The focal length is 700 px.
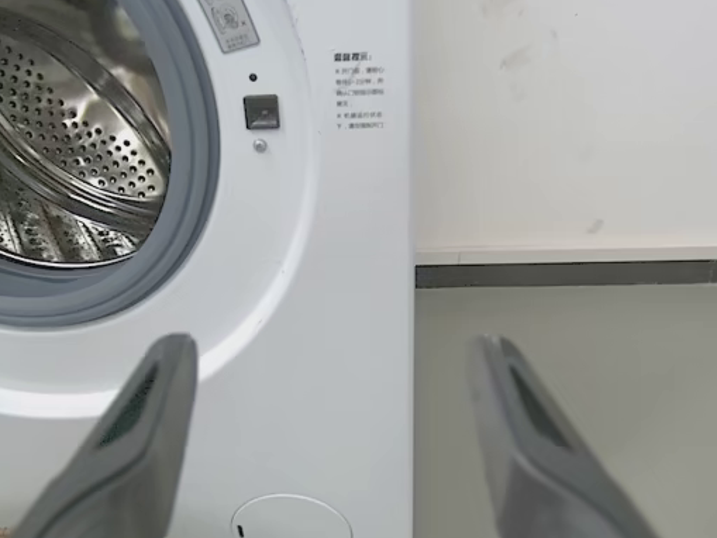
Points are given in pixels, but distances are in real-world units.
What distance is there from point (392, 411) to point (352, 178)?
20.2 cm

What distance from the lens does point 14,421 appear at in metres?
0.58

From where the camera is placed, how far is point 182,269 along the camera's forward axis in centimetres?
52.3

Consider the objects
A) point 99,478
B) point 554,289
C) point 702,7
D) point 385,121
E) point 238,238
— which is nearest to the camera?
point 99,478

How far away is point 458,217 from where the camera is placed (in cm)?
112.6

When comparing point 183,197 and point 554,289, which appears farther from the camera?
point 554,289

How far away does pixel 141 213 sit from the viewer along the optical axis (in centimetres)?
88.3

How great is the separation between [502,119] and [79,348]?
71.5 cm

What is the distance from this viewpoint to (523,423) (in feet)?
0.30

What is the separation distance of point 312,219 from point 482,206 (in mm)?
681

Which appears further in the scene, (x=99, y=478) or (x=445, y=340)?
(x=445, y=340)

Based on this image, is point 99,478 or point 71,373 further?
point 71,373

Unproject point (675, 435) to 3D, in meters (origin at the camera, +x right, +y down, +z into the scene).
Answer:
(0.387, 0.205, 0.860)

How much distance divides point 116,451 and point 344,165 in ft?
1.24

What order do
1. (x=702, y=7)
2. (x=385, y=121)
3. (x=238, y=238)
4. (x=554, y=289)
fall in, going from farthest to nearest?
(x=554, y=289) → (x=702, y=7) → (x=238, y=238) → (x=385, y=121)

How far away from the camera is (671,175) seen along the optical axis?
1.07 metres

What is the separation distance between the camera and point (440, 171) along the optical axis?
1.09 metres

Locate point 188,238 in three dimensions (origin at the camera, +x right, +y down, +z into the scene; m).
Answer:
(-0.126, -0.022, 0.508)

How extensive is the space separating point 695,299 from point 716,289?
55 mm

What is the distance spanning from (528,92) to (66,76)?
624 millimetres

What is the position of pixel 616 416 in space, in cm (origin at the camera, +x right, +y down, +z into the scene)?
(32.8, 18.9, 89.6)

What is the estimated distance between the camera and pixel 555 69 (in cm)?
101.2

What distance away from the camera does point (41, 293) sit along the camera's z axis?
552 millimetres
